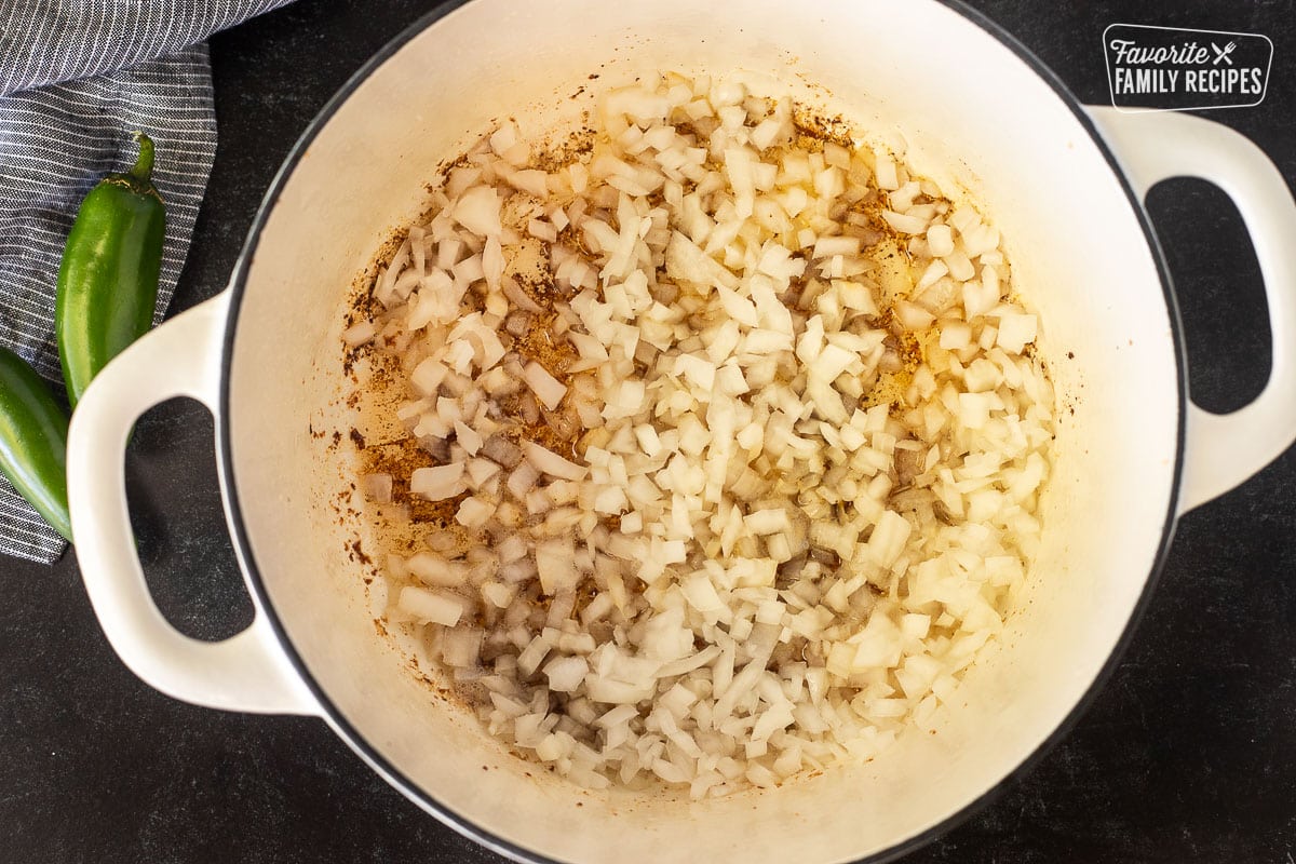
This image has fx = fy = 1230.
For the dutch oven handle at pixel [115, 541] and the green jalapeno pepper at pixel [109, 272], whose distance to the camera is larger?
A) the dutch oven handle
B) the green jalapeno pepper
B
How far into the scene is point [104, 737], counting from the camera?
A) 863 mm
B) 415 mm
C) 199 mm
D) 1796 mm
B
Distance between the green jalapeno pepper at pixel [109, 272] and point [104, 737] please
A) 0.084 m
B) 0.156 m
B
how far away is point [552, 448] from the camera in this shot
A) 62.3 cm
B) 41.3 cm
B
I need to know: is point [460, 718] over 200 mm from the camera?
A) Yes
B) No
A
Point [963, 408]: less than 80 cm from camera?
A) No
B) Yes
B
